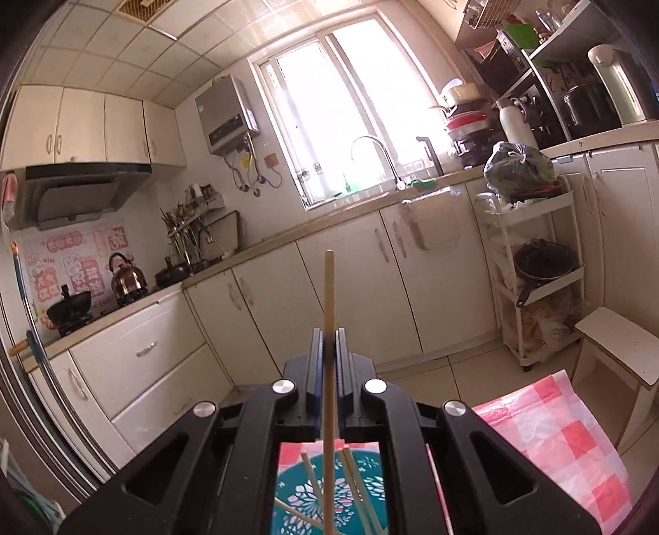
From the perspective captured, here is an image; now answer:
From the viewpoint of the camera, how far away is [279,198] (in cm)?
160.1

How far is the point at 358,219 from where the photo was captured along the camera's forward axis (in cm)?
100.6

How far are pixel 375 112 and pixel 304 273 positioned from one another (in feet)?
3.838

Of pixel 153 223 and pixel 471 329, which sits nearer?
pixel 471 329

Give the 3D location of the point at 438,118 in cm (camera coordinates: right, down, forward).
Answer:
(68.4, -99.0, 126.1)

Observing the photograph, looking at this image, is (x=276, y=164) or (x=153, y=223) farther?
(x=153, y=223)

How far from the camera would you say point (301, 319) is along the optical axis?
3.876 feet

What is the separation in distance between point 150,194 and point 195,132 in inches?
24.96

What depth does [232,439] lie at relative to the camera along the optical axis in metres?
0.065

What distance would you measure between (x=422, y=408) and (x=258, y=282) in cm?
116.6

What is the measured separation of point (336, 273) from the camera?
108.5 centimetres

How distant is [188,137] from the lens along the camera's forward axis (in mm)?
1600

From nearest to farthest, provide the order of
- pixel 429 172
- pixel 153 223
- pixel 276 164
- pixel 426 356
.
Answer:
pixel 426 356 → pixel 429 172 → pixel 276 164 → pixel 153 223

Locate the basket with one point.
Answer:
(370, 489)

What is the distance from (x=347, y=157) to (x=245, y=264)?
3.101 ft

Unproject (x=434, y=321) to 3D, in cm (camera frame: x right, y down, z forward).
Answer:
(46.2, 20.0, 104.0)

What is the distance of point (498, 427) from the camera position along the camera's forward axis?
0.801 feet

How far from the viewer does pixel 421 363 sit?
1110 mm
